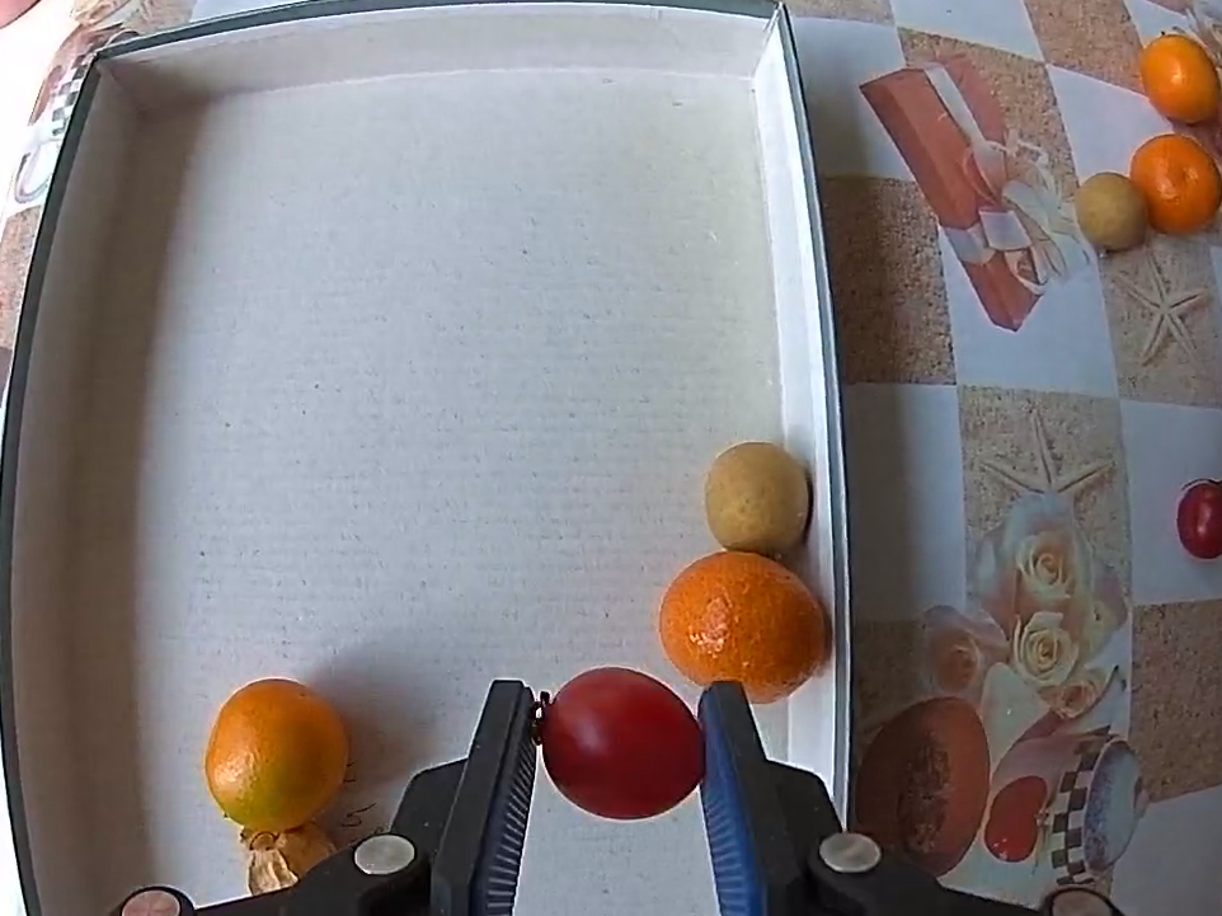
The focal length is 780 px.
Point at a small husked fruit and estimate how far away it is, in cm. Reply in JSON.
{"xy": [283, 856], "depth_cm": 16.0}
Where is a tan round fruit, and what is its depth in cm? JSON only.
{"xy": [758, 496], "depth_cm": 17.7}
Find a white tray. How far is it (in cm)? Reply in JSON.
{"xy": [428, 17], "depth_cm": 18.5}
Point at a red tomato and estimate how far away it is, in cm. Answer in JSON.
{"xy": [624, 747], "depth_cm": 10.7}
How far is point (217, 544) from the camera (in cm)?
19.0
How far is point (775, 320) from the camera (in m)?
0.207
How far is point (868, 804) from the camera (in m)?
0.197
